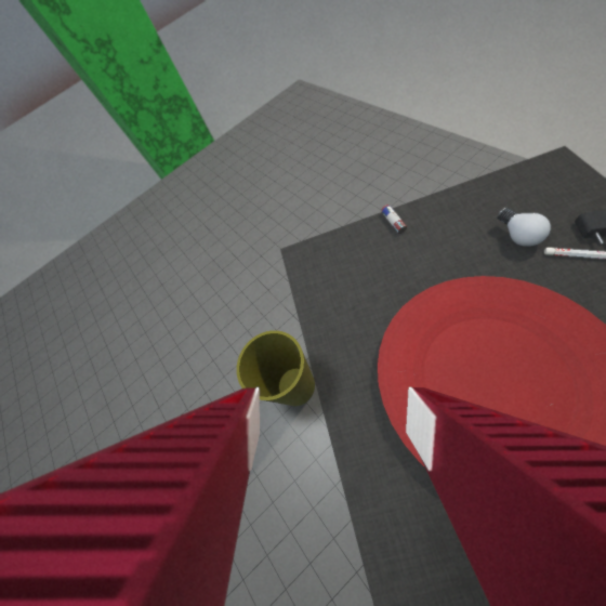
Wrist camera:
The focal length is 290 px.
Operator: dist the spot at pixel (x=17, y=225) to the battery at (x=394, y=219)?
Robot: 265.7 cm
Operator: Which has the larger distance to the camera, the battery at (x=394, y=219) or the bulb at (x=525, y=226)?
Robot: the battery
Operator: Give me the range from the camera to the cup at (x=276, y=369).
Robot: 34.6 cm
